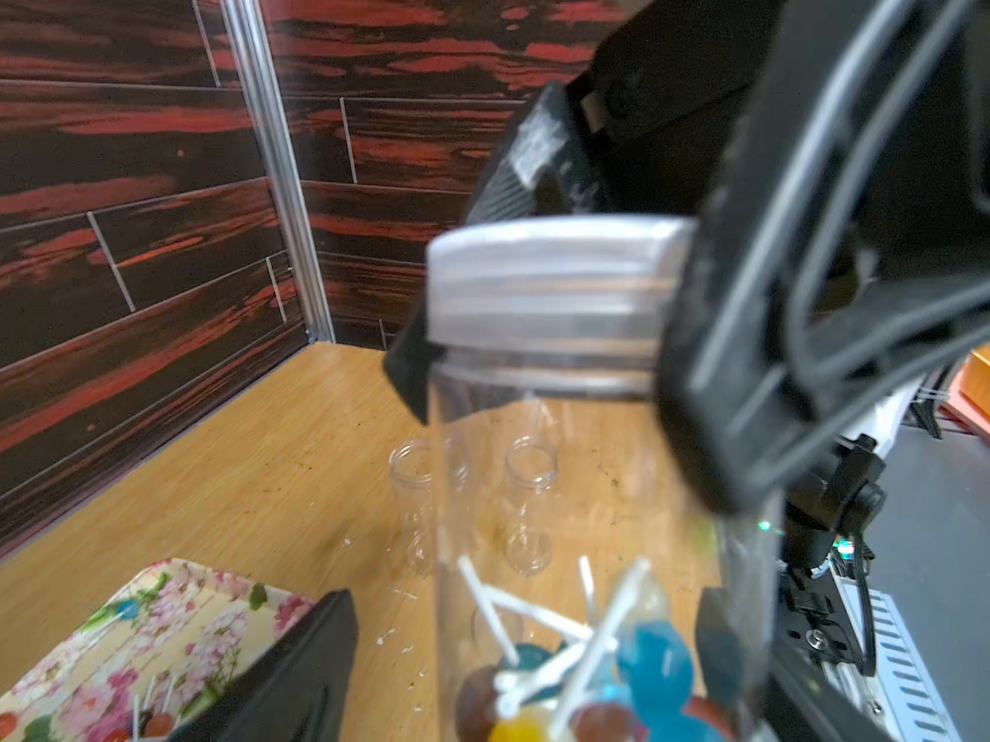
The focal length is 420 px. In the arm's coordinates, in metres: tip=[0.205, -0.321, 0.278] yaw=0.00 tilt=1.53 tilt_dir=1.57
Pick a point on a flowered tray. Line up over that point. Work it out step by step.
Flowered tray: pixel (185, 627)
Where the gripper would land: below the picture
Error right in the picture ≈ -0.284 m
Error up in the picture ≈ 0.150 m
Picture right, in the arm's axes = (cos(yaw), sin(yaw)) = (cos(0.00), sin(0.00)) = (1.000, 0.000)
Picture up, in the arm's axes = (-sin(yaw), cos(yaw)) = (0.000, 1.000)
Move = error right · picture right + error up · picture up = -0.284 · (1.000, 0.000) + 0.150 · (0.000, 1.000) = (-0.284, 0.150) m
Target = tip + move = (0.205, -0.321) + (-0.284, 0.150) = (-0.079, -0.171) m
Distance to move = √((-0.284)² + 0.150²) = 0.321 m
Already lined up (within 0.02 m)? 0.321 ≥ 0.02, so no
